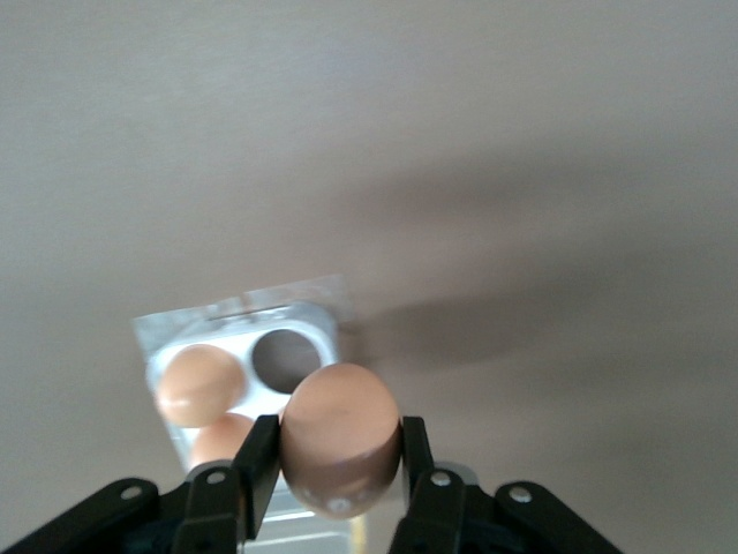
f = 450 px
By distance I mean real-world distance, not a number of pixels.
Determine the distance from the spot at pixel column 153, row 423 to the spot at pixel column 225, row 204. Looks like 6.2 inches.
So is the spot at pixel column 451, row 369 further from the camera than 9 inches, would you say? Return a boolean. true
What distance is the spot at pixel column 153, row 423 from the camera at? Roughly 11.5 inches.
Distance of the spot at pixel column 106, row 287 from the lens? I'd estimate 10.4 inches.
